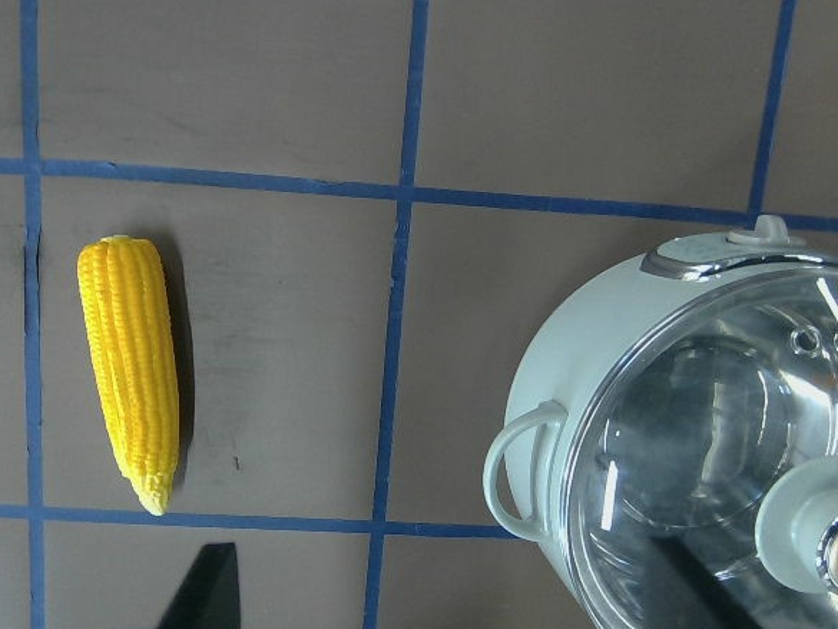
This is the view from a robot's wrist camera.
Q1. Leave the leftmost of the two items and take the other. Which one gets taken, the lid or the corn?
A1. The lid

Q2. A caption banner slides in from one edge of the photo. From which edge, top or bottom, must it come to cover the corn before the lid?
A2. Top

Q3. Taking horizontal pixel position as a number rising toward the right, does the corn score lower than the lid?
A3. Yes

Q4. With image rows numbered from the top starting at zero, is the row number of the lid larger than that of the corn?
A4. Yes

